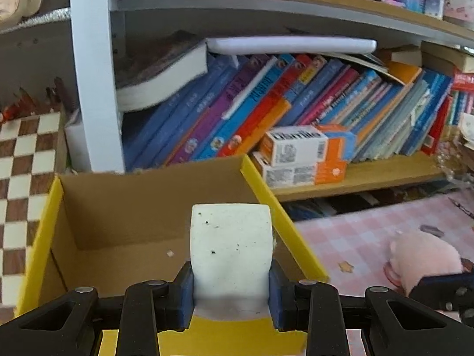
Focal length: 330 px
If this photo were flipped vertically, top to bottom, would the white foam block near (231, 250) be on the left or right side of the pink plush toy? Left
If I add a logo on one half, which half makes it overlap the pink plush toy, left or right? Right
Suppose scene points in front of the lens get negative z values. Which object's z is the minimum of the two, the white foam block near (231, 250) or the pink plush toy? The pink plush toy
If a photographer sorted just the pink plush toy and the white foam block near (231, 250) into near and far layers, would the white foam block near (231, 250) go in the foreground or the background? The foreground
